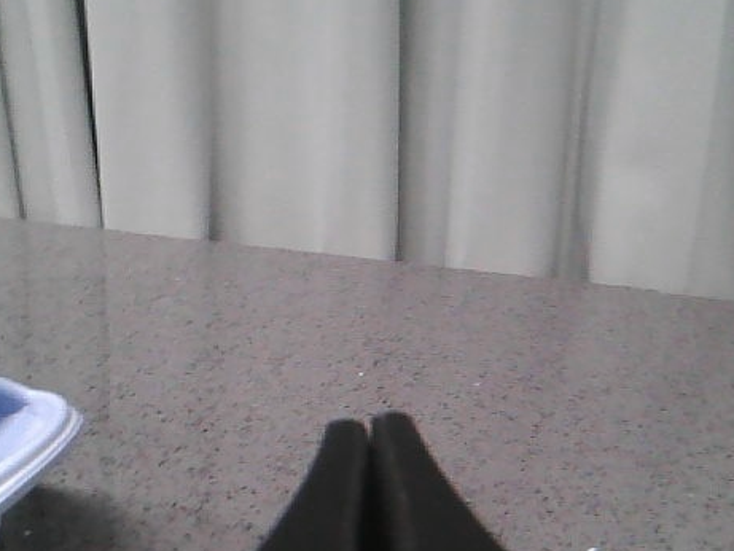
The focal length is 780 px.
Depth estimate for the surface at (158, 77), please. approx. 661 mm
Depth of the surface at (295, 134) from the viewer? approx. 685 mm
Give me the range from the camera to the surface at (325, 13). approx. 631 mm
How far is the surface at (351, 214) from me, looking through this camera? approx. 685 mm
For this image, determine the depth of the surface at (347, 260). approx. 684 mm
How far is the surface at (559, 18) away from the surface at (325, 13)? approx. 187 mm
